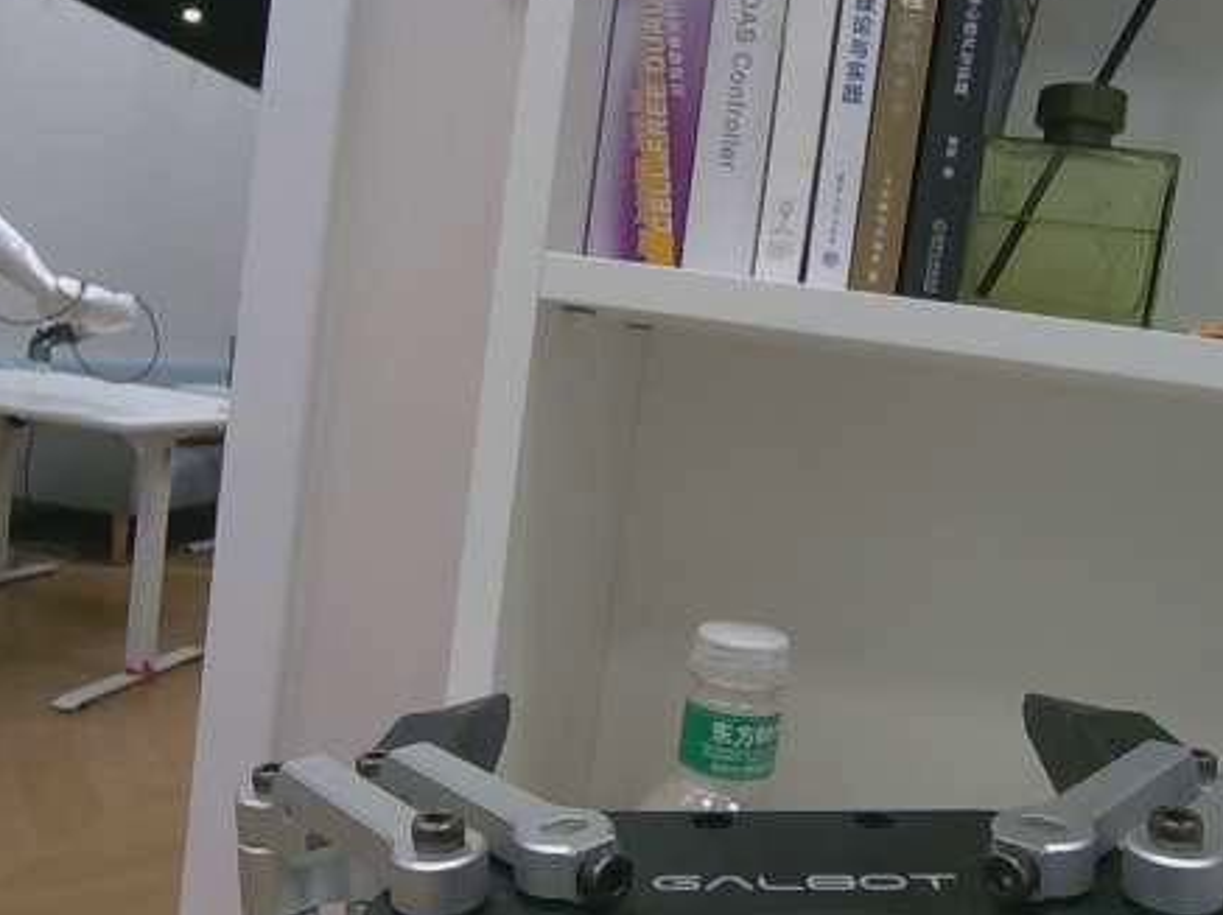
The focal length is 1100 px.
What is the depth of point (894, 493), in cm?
64.4
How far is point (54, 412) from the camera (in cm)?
272.6
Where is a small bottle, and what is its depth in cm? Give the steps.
Location: (729, 734)
Edge pixels: (684, 711), (780, 741)
Size in the image = √((780 − 684)² + (741 − 711)²) = 101 px
Actual size ≈ 4.1 cm
Distance = focal length × actual size / size in the image = 1100 × 4.1 / 101 = 44.7 cm
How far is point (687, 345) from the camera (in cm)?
64.9
